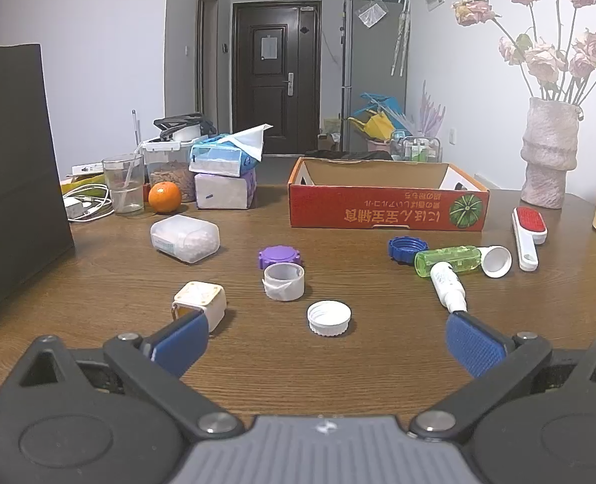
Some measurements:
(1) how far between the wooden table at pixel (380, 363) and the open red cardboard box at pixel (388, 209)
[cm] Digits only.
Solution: 31.6
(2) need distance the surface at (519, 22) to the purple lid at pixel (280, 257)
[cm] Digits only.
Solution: 138.7
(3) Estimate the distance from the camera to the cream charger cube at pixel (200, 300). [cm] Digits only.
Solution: 34.7
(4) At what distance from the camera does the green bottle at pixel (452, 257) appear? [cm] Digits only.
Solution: 43.5
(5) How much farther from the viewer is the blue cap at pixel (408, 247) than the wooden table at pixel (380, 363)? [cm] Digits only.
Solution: 18.6
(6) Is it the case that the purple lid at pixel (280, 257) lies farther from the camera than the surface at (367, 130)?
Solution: No.
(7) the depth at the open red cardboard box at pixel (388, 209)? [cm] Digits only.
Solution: 57.3
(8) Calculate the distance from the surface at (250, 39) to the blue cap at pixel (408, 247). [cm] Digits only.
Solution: 474.5
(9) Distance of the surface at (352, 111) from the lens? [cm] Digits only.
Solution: 307.9
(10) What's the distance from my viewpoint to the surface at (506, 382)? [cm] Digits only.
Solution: 6.9
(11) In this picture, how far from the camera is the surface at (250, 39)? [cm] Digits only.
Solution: 435.0
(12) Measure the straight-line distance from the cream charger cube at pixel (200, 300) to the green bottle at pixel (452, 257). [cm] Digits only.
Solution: 29.9
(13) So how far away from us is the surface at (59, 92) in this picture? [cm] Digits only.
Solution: 258.4
